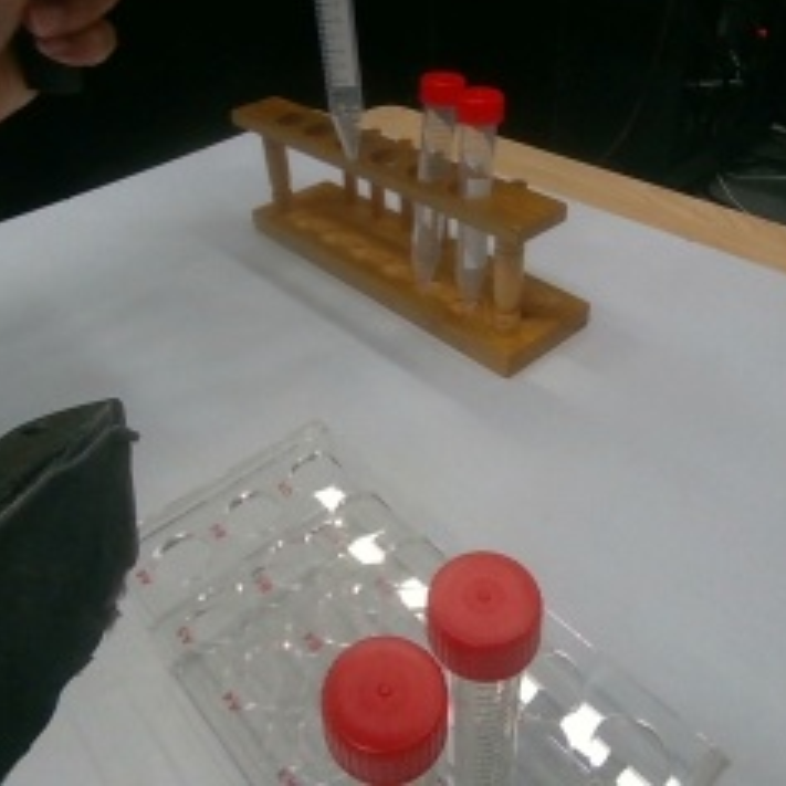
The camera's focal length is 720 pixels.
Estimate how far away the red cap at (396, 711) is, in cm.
11.1
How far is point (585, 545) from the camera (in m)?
0.29
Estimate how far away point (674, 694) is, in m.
0.24
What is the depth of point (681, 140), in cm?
169.3
